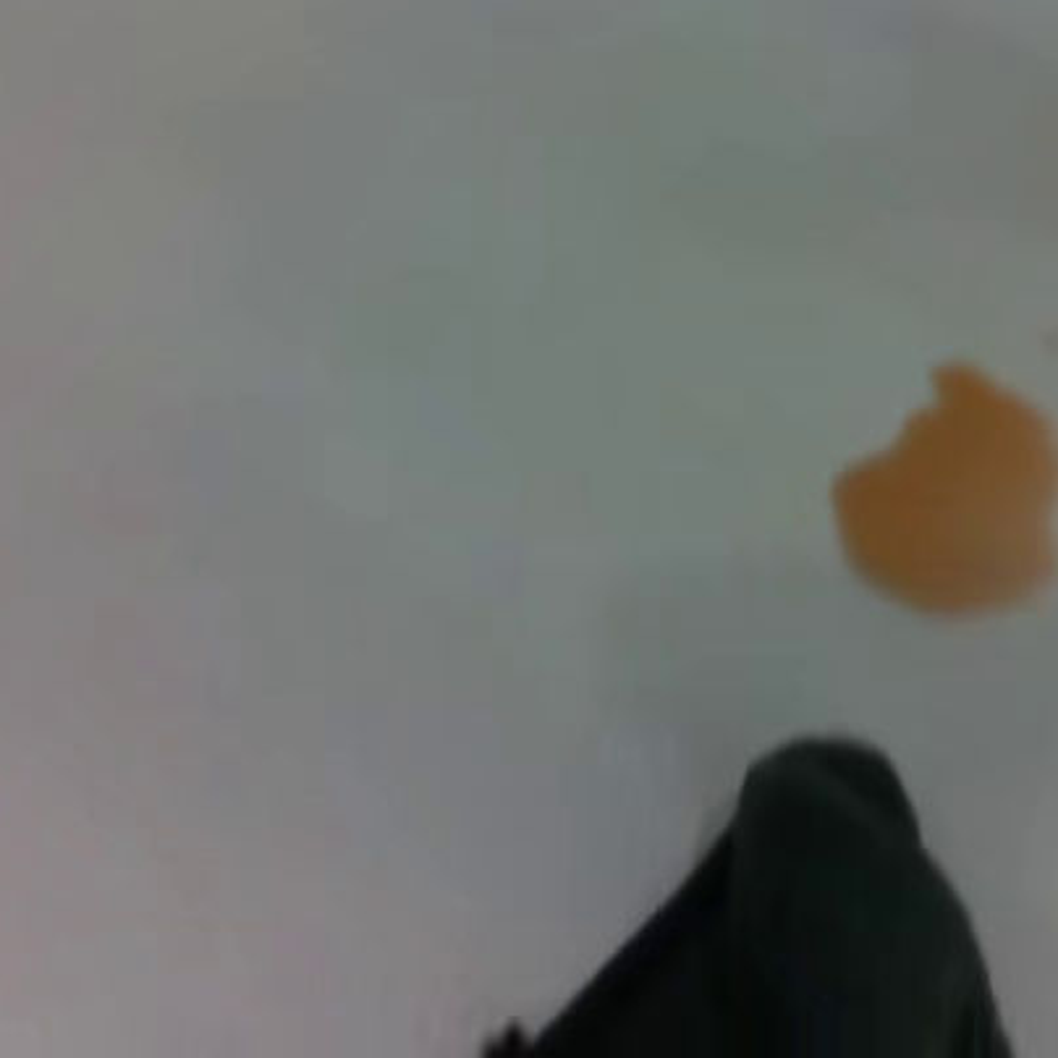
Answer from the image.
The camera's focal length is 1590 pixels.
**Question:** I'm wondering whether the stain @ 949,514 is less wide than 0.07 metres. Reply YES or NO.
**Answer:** YES

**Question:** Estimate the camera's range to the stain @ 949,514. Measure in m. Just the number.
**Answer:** 0.370

